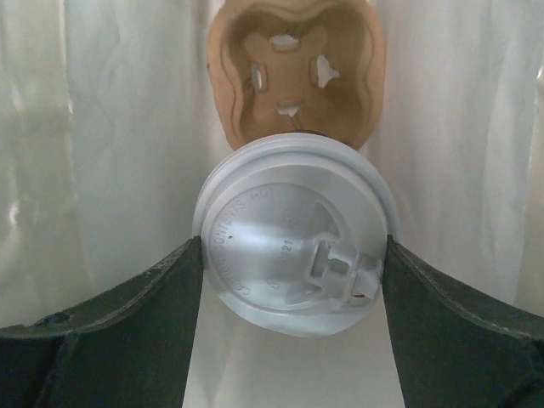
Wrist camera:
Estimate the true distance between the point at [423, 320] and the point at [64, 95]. Roughly 24.9 cm
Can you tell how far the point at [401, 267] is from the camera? Roughly 11.6 cm
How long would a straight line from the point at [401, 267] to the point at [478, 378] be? Roughly 5.1 cm
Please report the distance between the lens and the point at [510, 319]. Roughly 7.0 cm
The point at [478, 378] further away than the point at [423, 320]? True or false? False
